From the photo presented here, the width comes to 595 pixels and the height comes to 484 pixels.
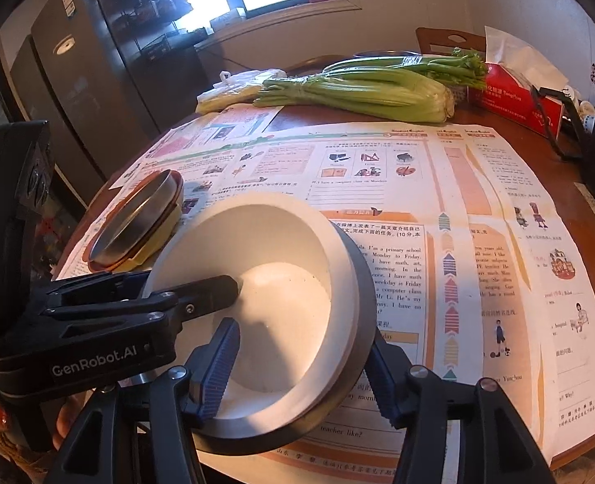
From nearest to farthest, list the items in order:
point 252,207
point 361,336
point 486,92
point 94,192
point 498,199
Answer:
point 361,336
point 252,207
point 498,199
point 486,92
point 94,192

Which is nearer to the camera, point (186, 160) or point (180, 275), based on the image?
point (180, 275)

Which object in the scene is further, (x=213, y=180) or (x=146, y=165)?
(x=146, y=165)

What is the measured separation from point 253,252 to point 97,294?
111 millimetres

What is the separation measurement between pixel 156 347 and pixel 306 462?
0.095 meters

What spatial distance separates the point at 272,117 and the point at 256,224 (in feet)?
1.166

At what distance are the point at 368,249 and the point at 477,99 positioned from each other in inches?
15.19

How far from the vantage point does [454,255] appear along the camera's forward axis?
15.0 cm

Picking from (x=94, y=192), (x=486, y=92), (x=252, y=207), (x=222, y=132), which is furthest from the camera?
(x=94, y=192)

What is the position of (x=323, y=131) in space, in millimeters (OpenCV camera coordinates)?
(35, -150, 319)

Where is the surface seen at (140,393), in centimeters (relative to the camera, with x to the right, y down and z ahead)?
(-5.6, 5.2, 6.4)

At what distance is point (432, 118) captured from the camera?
0.268 m

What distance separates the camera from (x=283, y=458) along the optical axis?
0.315 ft

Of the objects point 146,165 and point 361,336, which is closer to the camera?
point 361,336

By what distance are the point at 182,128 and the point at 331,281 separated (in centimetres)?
63.6

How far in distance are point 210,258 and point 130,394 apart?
94 millimetres

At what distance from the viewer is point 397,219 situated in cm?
18.4

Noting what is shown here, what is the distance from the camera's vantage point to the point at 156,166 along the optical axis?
1.374 ft

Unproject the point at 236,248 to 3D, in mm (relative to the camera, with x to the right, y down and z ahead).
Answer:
(-36, 4, 148)

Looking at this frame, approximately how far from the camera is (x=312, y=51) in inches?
42.02

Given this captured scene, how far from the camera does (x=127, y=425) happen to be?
2.06 inches

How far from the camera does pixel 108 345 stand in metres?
0.062

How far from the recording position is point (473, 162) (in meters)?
0.212
